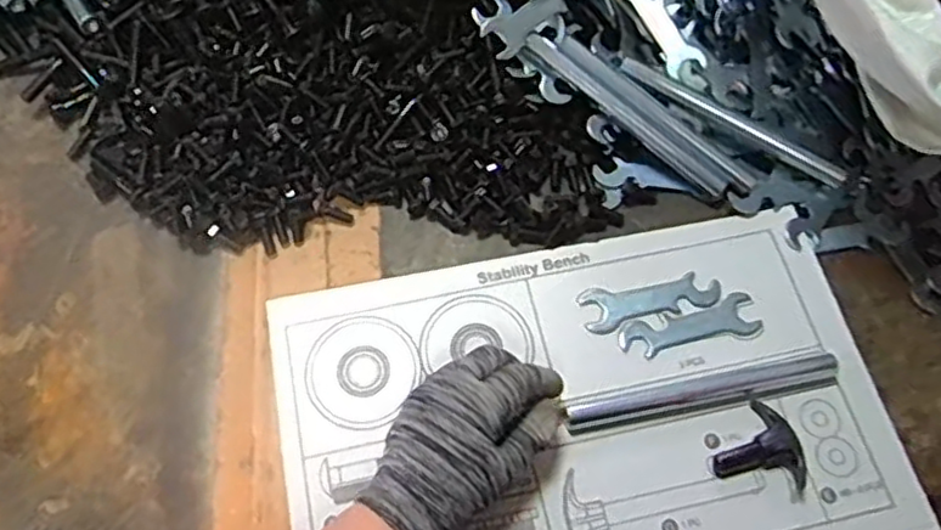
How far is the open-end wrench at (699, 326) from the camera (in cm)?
52.0
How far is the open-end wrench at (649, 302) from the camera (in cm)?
52.7
